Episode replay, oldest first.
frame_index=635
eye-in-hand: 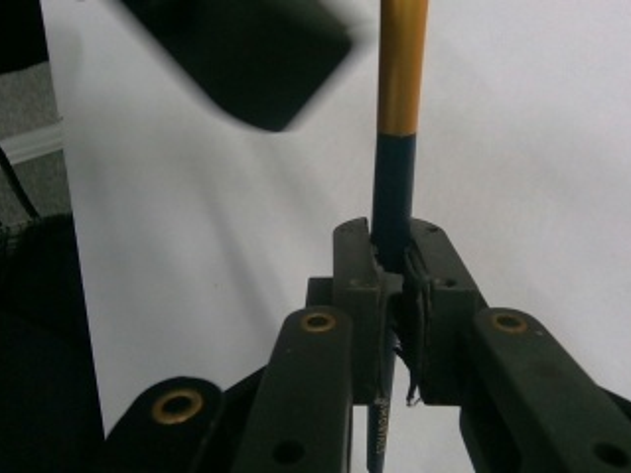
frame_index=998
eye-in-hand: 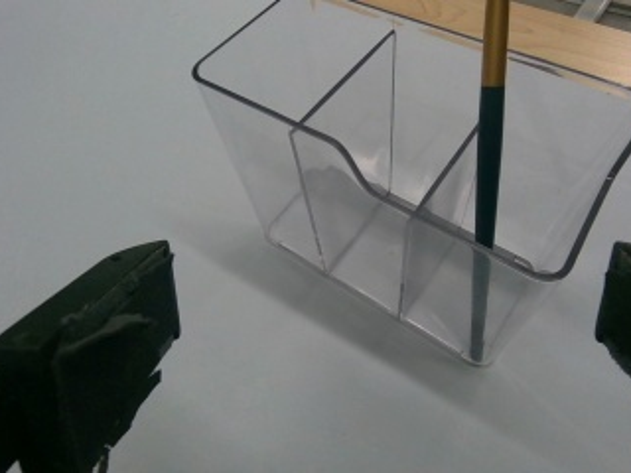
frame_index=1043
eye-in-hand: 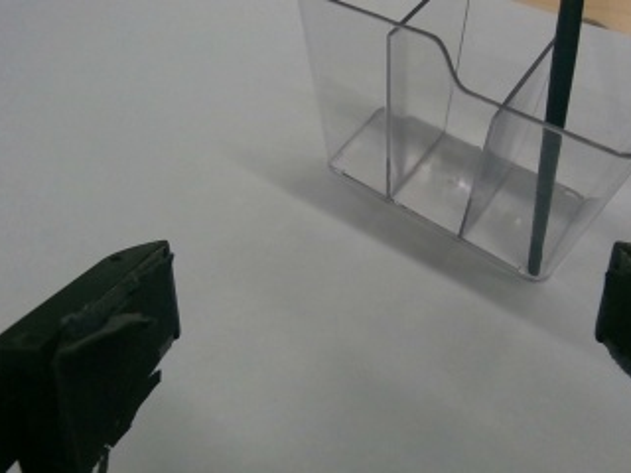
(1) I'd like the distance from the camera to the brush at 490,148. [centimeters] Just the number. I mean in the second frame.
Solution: 13.7
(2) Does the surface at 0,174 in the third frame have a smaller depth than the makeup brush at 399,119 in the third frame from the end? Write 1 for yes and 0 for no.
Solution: 0
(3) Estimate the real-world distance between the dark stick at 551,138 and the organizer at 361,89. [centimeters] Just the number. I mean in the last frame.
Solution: 7.4
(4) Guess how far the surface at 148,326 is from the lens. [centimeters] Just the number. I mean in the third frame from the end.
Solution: 19.8
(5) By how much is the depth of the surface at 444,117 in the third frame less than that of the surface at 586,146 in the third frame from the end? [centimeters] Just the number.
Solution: 8.6
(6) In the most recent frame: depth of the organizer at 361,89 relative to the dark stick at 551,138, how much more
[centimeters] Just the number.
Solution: 4.4
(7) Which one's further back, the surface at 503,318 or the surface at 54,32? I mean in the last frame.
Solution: surface at 54,32
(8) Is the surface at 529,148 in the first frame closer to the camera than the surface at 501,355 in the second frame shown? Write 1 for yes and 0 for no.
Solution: 0
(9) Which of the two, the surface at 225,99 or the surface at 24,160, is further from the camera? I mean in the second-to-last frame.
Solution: surface at 24,160
